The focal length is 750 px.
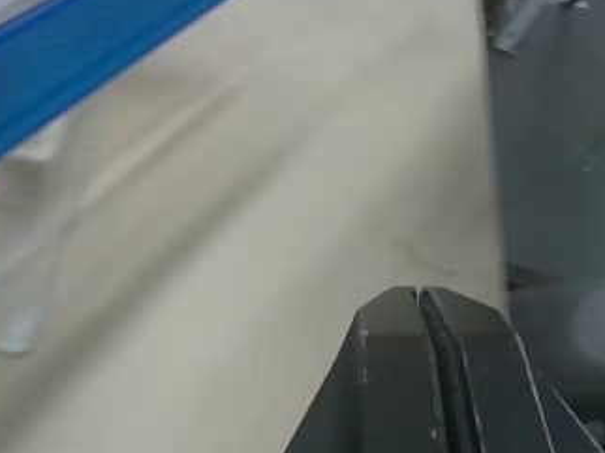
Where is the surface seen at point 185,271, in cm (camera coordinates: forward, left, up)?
(23.0, 3.5, -1.4)

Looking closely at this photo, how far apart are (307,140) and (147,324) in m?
0.099

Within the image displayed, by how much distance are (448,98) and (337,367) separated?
260 millimetres

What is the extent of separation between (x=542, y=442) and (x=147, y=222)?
187 mm

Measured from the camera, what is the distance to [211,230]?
0.795 feet

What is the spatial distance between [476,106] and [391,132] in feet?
0.164

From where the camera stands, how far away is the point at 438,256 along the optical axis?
26.2 centimetres

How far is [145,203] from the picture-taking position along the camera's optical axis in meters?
0.240

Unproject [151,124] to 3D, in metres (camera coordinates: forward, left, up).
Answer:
(0.260, 0.051, 0.034)

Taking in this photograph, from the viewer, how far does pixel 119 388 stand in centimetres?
20.0

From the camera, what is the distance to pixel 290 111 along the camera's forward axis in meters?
0.285

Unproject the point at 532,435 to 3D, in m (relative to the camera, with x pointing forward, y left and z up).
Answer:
(0.064, -0.021, -0.019)

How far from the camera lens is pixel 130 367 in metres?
0.205

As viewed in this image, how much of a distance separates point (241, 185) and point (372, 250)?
0.050m

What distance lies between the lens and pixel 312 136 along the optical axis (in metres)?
0.280

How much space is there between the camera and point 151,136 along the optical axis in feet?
0.843

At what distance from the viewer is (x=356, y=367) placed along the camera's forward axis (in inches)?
2.82
